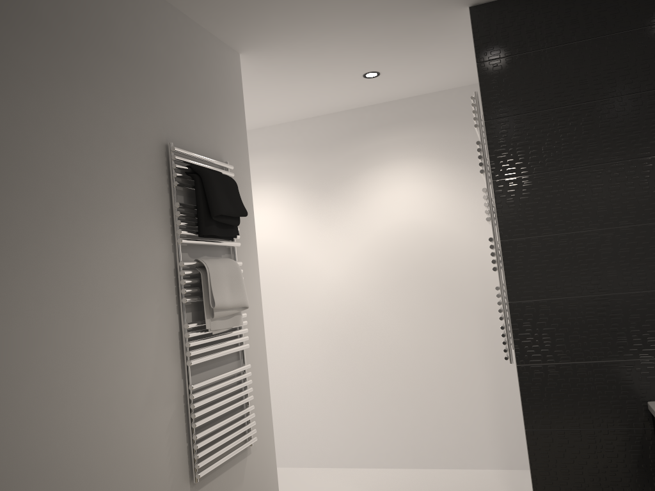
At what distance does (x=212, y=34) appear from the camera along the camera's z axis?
2.71 m

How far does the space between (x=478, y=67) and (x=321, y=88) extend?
1.23 m

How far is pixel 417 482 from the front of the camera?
3.57 metres

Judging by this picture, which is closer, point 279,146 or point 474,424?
point 474,424

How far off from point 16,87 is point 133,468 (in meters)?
1.21

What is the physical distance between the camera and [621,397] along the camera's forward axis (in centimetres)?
238

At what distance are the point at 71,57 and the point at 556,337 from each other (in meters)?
2.19

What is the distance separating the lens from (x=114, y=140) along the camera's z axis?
1.94 m

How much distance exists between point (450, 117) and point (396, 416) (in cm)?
208

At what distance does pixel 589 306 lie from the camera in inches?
96.1

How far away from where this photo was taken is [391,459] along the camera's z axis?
12.7 ft

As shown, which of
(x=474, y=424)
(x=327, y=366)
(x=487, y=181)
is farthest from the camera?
(x=327, y=366)

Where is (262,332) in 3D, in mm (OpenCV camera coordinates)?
(-321, 521, 2803)

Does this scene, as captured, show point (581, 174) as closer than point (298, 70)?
Yes

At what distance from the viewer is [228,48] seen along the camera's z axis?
2846 millimetres

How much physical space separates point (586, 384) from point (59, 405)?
6.73 feet

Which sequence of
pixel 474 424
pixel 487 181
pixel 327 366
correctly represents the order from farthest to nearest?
pixel 327 366, pixel 474 424, pixel 487 181

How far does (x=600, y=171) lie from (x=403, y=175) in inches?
64.8

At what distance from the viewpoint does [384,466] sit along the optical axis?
3.89m

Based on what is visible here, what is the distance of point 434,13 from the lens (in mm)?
2728

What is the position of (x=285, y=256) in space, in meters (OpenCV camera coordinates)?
(-0.31, 0.22, 4.22)

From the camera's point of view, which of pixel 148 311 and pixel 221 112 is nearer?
pixel 148 311

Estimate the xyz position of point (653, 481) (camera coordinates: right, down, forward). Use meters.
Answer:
(1.34, 1.04, 2.32)
